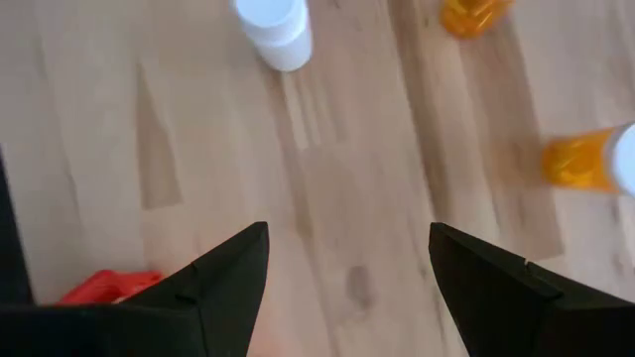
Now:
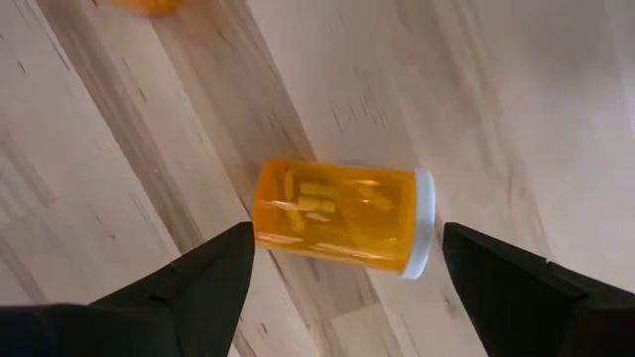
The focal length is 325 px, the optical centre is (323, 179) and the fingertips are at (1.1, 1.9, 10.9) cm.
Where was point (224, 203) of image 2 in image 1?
[470, 155]
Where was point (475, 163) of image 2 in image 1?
out of view
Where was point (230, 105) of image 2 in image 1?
[494, 99]
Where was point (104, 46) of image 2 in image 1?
[422, 48]
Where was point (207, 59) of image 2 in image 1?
[486, 70]
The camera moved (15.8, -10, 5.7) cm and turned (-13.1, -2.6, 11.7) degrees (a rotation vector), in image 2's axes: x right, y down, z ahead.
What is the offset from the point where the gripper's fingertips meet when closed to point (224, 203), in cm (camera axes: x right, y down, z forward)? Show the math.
In image 1: (470, 155)
Lens distortion: small
Corrected for the turn = (470, 155) rotated by (13.1, 2.6, -11.7) degrees = (480, 43)
Shift in x = 480 − 224 = 256 px
Pixels from centre = 480 − 323 = 157 px
Depth = (focal length × move right − pixels from centre × move ahead) ÷ shift = (325 × 15.8 − 157 × 5.7) ÷ 256 = (5135 − 894.9) ÷ 256 = 4240.1 ÷ 256 = 16.6 cm
Right of the camera = (x − centre x) × depth ÷ focal length = (224 − 323) × 16.6 ÷ 325 = -5.1 cm
Down from the camera = (y − centre y) × depth ÷ focal length = (203 − 179) × 16.6 ÷ 325 = 1.2 cm
Offset = (right, down, depth) − fingertips = (-5.1, 1.2, 16.6) − (1.1, 1.9, 10.9) = (-6.2, -0.7, 5.7) cm
Is that point where the fingertips would close? no
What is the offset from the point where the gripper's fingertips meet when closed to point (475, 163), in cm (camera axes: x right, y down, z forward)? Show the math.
In image 1: out of view, so can't triangulate
Estimated depth ≈ 15.0 cm
Right of the camera = (x − centre x) × depth ÷ focal length = (475 − 323) × 15.0 ÷ 325 = 7.0 cm
Down from the camera = (y − centre y) × depth ÷ focal length = (163 − 179) × 15.0 ÷ 325 = -0.7 cm
Offset = (right, down, depth) − fingertips = (7.0, -0.7, 15.0) − (1.1, 1.9, 10.9) = (5.9, -2.6, 4.1) cm
Is that point where the fingertips would close? no
